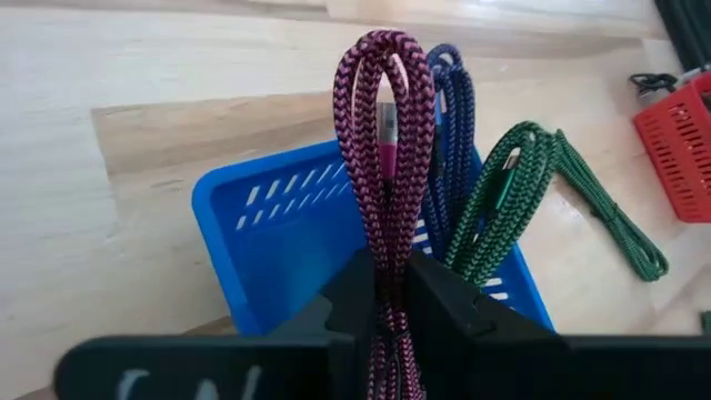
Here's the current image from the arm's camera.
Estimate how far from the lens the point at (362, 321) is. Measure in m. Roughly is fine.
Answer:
Around 0.06 meters
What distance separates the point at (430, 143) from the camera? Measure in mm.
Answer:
Around 88 millimeters
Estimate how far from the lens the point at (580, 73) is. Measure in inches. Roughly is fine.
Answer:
Around 14 inches
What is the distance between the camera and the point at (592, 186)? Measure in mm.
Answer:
Around 297 millimeters
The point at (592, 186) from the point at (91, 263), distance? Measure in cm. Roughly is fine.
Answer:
Around 34 centimeters
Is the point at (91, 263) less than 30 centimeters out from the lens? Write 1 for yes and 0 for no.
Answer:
1
